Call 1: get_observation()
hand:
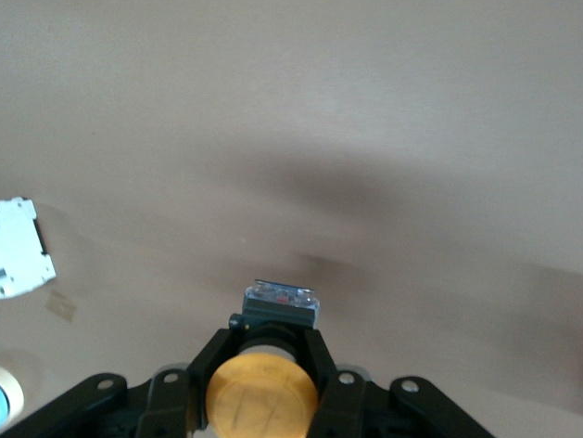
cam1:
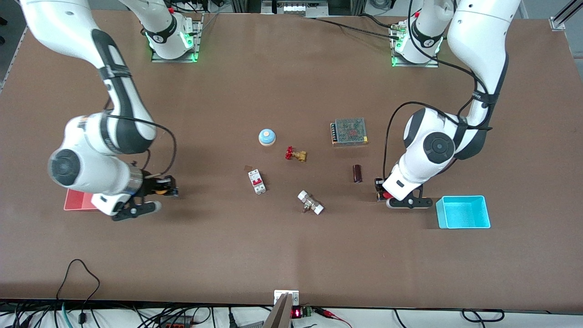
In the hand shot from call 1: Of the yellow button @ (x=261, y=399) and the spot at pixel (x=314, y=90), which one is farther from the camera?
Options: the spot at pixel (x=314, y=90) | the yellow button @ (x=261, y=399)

the spot at pixel (x=314, y=90)

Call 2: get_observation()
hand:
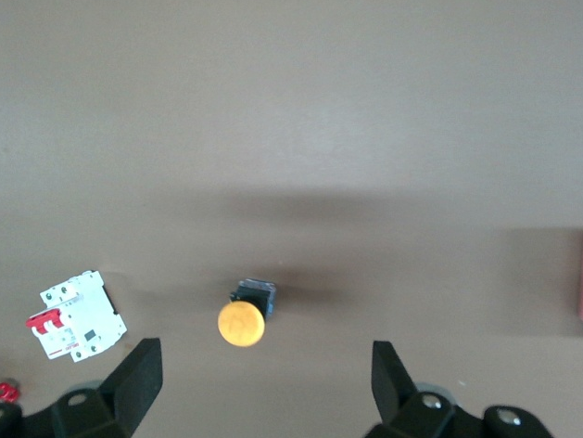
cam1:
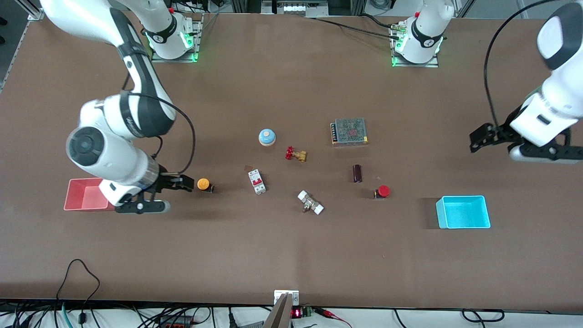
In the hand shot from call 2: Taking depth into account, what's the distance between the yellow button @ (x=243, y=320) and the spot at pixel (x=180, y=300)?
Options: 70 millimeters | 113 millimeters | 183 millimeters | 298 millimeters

113 millimeters

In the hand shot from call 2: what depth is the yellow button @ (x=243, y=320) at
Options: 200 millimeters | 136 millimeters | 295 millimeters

295 millimeters

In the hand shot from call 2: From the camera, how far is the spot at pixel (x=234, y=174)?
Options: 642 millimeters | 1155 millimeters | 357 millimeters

357 millimeters

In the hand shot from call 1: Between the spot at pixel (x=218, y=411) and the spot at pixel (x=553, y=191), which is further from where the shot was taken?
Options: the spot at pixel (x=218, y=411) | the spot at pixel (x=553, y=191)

the spot at pixel (x=553, y=191)

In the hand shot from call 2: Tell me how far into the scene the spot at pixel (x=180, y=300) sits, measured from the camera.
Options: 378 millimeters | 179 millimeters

378 millimeters

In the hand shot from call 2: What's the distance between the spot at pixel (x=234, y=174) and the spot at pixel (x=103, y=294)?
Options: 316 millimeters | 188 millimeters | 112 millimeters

188 millimeters

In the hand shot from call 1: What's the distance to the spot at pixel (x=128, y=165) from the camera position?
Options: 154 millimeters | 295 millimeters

295 millimeters

